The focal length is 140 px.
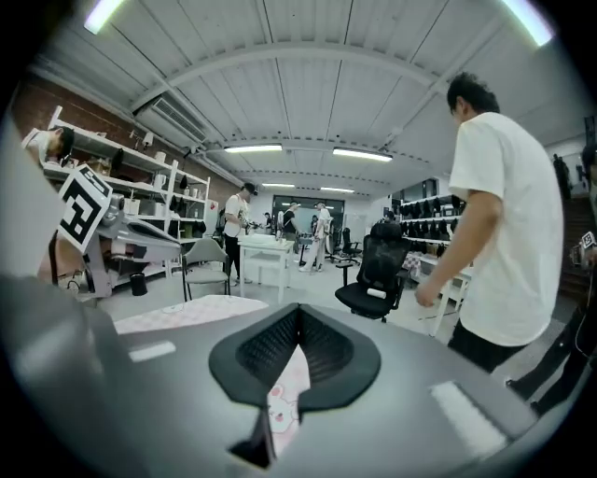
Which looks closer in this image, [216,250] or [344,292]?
[344,292]

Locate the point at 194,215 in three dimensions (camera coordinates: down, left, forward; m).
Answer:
(-0.455, 2.510, 2.824)

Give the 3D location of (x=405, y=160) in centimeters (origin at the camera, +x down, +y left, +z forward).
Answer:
(-176.2, -247.1, 263.2)

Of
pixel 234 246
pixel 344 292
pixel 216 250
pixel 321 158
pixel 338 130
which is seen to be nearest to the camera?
pixel 344 292

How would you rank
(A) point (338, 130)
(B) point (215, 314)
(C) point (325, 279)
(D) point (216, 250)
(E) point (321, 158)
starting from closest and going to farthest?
(B) point (215, 314) < (D) point (216, 250) < (A) point (338, 130) < (C) point (325, 279) < (E) point (321, 158)

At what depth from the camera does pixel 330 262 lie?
447.3cm

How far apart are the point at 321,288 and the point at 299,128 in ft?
10.04

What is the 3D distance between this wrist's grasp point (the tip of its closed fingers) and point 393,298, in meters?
1.47

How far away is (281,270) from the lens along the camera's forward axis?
158.1cm

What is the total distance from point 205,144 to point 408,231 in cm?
548.4

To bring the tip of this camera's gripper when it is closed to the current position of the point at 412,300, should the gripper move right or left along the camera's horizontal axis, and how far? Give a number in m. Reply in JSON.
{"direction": "right", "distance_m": 1.897}

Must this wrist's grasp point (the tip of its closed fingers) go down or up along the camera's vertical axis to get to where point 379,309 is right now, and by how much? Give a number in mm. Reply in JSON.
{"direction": "down", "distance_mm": 546}

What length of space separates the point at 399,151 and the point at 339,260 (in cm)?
372.8

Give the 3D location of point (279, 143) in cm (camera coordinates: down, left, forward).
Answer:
(-176.5, 41.7, 241.6)

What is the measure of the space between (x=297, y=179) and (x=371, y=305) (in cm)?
475.5

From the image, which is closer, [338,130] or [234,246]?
[234,246]

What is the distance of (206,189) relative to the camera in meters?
2.83

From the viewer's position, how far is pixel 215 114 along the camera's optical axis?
1823 mm

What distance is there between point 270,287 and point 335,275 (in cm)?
161.2

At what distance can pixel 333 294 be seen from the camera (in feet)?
7.19

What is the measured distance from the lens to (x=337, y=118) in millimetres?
1944

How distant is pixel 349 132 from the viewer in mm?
2262

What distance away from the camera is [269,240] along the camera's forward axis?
1906 millimetres

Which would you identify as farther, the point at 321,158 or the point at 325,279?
the point at 321,158

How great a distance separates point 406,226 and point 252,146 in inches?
154.49

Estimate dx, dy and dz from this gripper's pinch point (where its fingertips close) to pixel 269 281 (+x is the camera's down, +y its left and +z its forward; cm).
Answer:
(81.6, 58.1, 237.1)

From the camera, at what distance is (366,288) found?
1.36 metres
